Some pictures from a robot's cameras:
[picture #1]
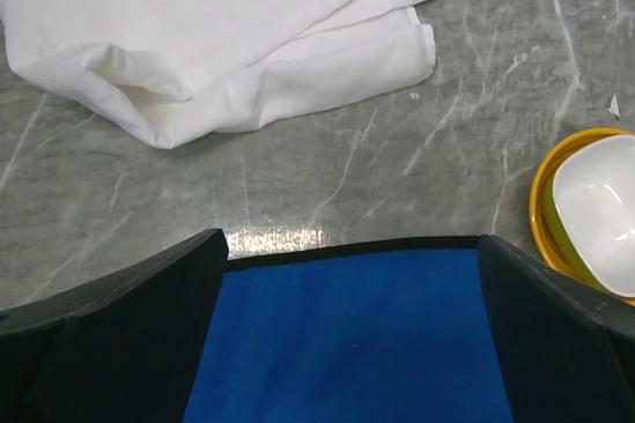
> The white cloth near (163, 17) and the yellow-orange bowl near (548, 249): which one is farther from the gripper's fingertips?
the white cloth
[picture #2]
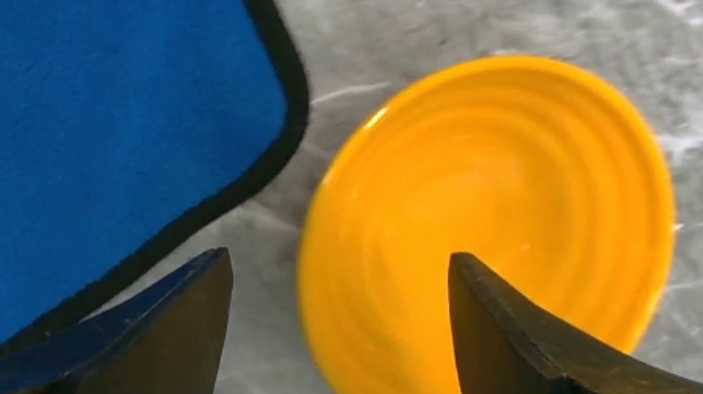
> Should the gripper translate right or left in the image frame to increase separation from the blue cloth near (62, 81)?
right
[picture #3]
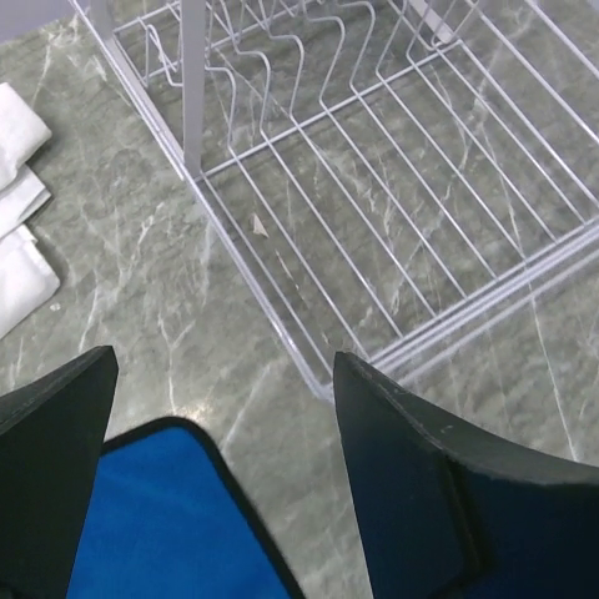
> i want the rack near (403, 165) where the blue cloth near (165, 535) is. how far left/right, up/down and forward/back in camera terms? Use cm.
left 19.3 centimeters; down 28.1 centimeters; back 8.1 centimeters
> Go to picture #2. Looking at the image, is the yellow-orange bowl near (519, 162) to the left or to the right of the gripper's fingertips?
right
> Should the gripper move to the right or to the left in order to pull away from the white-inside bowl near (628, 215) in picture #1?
left
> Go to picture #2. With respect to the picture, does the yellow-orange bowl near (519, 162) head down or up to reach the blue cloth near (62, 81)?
up
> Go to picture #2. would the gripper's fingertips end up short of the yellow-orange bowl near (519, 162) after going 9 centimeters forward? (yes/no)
no
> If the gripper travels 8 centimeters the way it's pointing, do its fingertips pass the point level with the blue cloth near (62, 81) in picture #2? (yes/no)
yes
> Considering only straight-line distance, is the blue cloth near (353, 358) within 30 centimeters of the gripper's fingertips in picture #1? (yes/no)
yes
